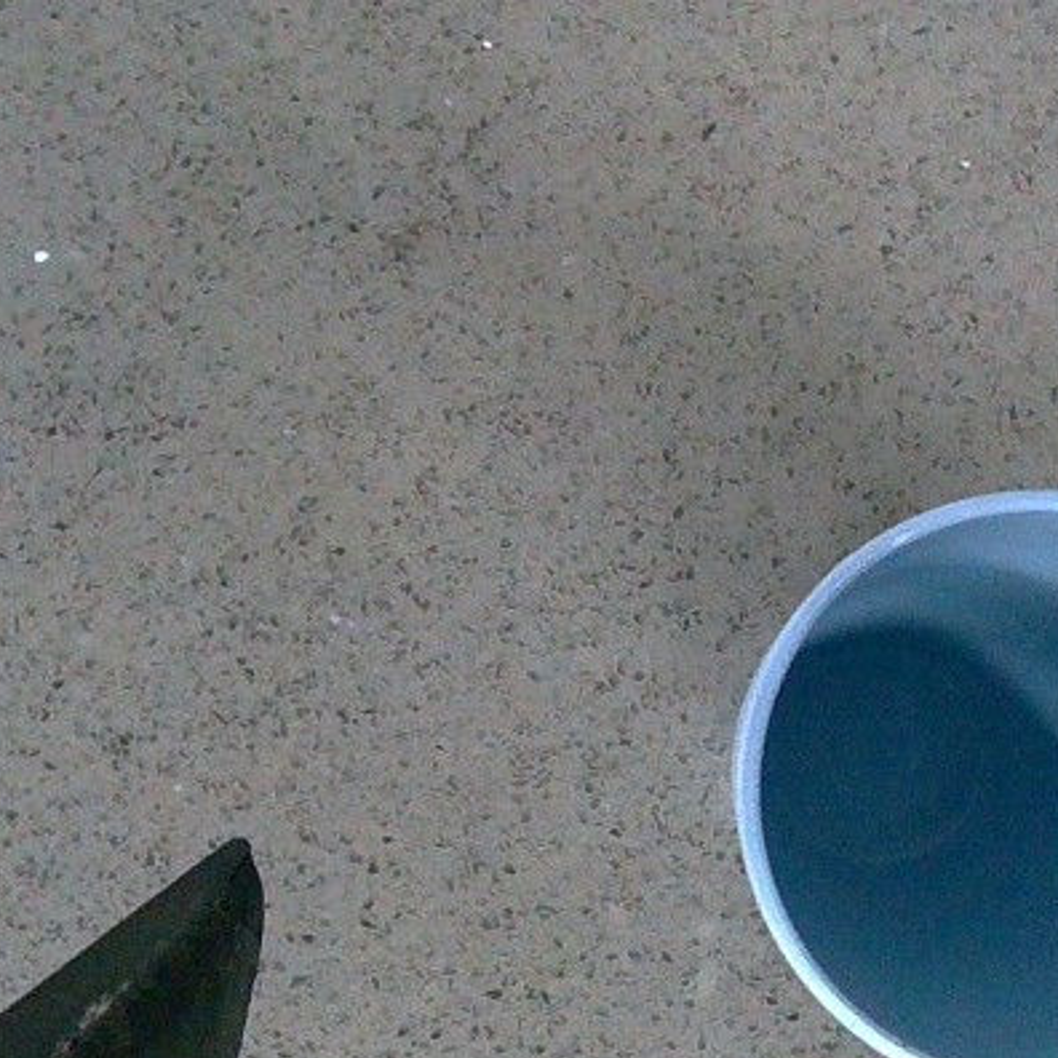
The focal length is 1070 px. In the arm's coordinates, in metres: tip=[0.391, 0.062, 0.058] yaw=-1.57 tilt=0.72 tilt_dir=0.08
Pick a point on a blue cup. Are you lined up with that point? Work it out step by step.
Blue cup: at (963, 834)
Going straight down, the gripper lands at: (667, 876)
Offset right in the image ≈ 0.065 m
Offset up in the image ≈ 0.011 m
Image right, in the arm's axes = (cos(yaw), sin(yaw)) = (cos(-1.57), sin(-1.57)) = (0.001, -1.000)
Image up, in the arm's axes = (-sin(yaw), cos(yaw)) = (1.000, 0.001)
Move = offset right × image right + offset up × image up = 0.065 × (0.001, -1.000) + 0.011 × (1.000, 0.001) = (0.011, -0.065) m
Target = tip + move = (0.391, 0.062) + (0.011, -0.065) = (0.402, -0.003) m
Distance to move = √(0.011² + (-0.065)²) = 0.066 m
Lined up (within 0.02 m)? 0.066 ≥ 0.02, so no
